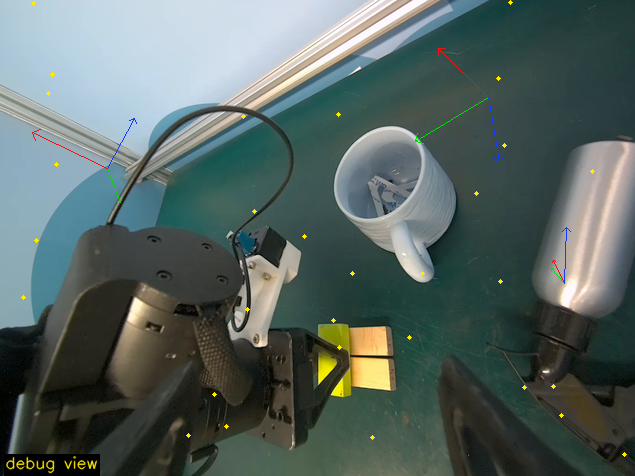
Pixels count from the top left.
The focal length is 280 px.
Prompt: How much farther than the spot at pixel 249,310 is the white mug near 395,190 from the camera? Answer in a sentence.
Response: The depth gap between the spot at pixel 249,310 and the farther white mug near 395,190 is 10.8 cm.

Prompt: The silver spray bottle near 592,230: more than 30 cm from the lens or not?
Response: no

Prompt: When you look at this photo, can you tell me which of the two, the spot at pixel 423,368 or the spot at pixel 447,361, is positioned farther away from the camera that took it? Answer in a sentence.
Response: Looking at the spot at pixel 423,368 and the spot at pixel 447,361, the one further back is the spot at pixel 423,368.

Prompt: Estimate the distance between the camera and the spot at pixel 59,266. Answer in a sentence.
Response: Relative to the camera, the spot at pixel 59,266 sits at a depth of 59.6 cm.

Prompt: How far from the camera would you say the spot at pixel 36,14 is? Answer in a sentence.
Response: The spot at pixel 36,14 sits 40.1 cm from the camera.

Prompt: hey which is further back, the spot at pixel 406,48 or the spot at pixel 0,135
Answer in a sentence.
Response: In this photo, of the spot at pixel 406,48 and the spot at pixel 0,135, the more distant one is the spot at pixel 0,135.

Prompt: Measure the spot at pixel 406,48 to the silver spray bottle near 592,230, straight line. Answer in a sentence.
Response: The direct distance between the spot at pixel 406,48 and the silver spray bottle near 592,230 works out to 32.2 cm.

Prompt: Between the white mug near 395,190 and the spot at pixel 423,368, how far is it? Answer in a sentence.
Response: The distance separating the spot at pixel 423,368 and the white mug near 395,190 is roughly 17.1 cm.

